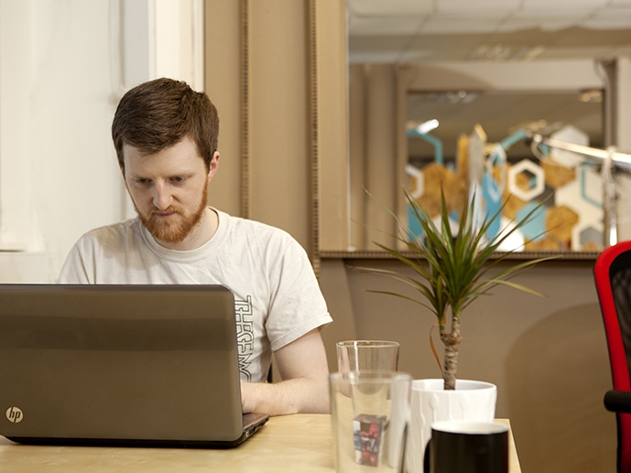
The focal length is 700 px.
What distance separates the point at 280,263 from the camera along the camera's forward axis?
1503 mm

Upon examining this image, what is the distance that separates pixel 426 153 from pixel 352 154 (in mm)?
1746

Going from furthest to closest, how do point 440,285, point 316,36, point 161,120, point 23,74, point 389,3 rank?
point 389,3 > point 316,36 > point 23,74 > point 161,120 > point 440,285

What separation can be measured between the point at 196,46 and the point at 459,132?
163 inches

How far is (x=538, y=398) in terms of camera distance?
210 cm

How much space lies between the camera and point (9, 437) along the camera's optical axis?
944 millimetres

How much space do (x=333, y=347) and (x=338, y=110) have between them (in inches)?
30.4

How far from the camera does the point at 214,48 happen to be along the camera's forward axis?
7.71ft

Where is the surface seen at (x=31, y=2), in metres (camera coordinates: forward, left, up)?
(2.03, 0.83, 0.68)

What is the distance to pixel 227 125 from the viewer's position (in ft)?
7.60

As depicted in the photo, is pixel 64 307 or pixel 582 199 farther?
pixel 582 199

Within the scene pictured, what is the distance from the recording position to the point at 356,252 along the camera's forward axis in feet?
7.22

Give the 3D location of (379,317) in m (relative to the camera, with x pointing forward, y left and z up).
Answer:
(2.20, -0.20, -0.26)

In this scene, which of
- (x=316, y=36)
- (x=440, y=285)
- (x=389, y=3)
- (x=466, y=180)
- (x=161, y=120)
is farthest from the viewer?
(x=466, y=180)

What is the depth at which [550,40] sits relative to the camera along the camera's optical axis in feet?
17.0

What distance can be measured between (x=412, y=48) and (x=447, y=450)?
5056 millimetres

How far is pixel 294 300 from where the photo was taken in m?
1.47

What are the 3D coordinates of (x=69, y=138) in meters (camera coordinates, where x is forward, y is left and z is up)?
(2.10, 0.74, 0.29)

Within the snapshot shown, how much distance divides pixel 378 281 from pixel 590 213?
11.6 feet

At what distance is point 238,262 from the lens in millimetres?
1508

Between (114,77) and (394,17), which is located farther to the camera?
(394,17)

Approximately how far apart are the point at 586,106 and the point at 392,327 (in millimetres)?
3949

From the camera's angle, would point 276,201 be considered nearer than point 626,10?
Yes
